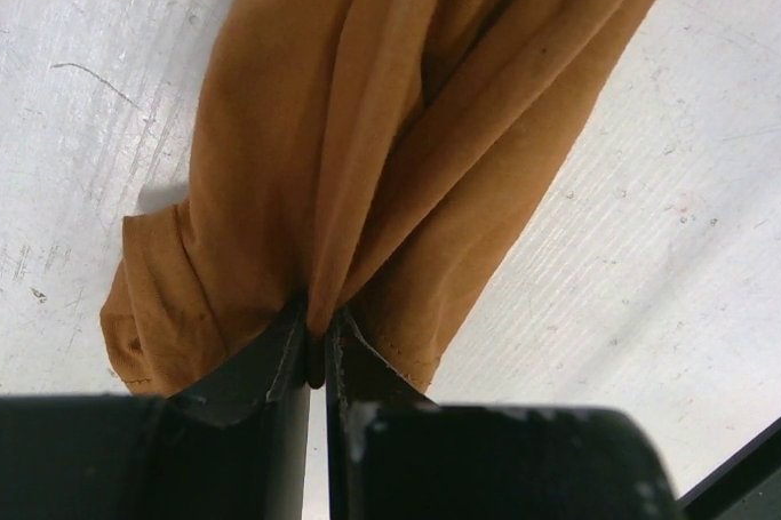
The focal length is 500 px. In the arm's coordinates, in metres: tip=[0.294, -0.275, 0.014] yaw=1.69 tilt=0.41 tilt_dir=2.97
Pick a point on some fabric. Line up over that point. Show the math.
Fabric: pixel (404, 85)
Spot straight below the gripper: (317, 300)
Error right in the picture ≈ 0.018 m
Error up in the picture ≈ 0.067 m
Picture right, in the arm's axes = (cos(yaw), sin(yaw)) = (cos(1.69), sin(1.69)) = (-0.119, 0.993)
Picture up, in the arm's axes = (-sin(yaw), cos(yaw)) = (-0.993, -0.119)
Move = error right × picture right + error up × picture up = 0.018 × (-0.119, 0.993) + 0.067 × (-0.993, -0.119) = (-0.069, 0.010) m
Target = tip + move = (0.294, -0.275) + (-0.069, 0.010) = (0.225, -0.265) m
Length of the move = √((-0.069)² + 0.010²) = 0.070 m
Lined up before the move (within 0.02 m)? 0.070 ≥ 0.02, so no
